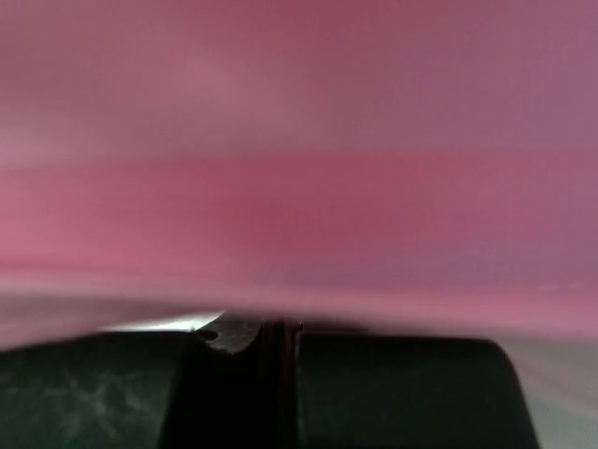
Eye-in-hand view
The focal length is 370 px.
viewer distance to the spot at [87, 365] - 3 cm
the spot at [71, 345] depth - 3 cm
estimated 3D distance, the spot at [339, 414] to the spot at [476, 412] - 1 cm
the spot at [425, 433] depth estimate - 3 cm
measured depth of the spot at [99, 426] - 3 cm
